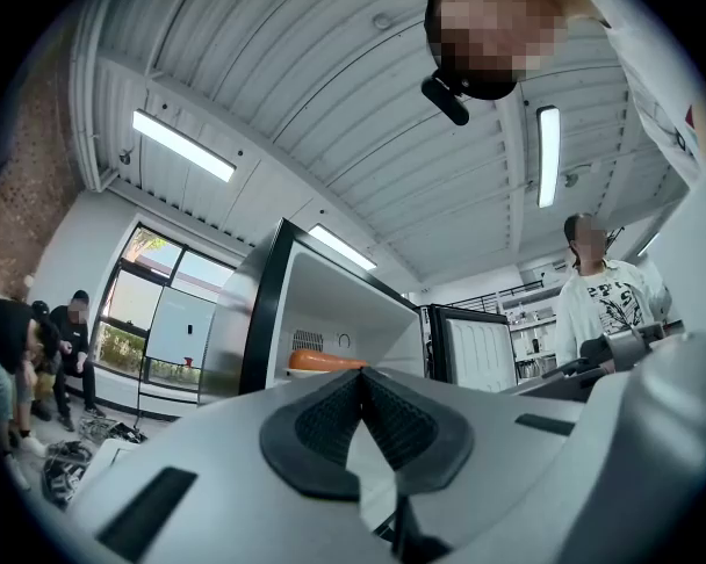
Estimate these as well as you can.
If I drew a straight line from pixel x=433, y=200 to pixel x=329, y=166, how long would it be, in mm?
About 1282 mm, straight-line.

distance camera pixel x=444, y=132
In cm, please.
Close to 120.1 cm.

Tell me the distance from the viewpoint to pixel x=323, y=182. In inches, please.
Looks like 70.2 in.

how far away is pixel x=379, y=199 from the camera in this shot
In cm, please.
Its depth is about 197.7 cm.

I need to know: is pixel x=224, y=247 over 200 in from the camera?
No

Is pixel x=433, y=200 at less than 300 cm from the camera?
Yes

